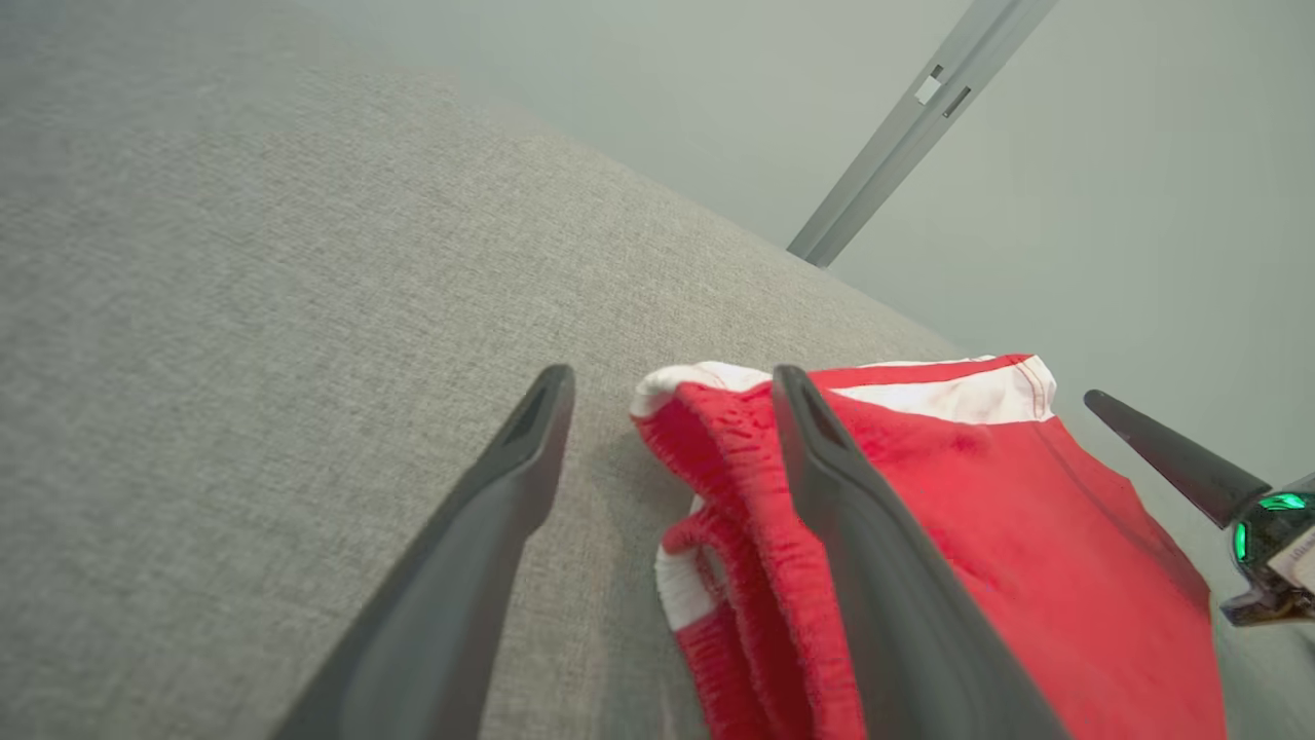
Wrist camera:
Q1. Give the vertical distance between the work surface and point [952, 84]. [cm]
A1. 10.4

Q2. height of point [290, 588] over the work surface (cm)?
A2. 0.0

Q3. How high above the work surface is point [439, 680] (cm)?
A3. 5.4

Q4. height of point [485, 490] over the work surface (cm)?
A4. 5.2

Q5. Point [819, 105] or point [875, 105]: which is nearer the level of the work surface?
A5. point [819, 105]

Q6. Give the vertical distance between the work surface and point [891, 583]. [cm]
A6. 7.7

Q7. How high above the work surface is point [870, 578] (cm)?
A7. 7.5

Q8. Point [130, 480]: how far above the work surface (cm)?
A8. 0.0

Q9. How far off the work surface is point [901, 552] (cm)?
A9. 7.9

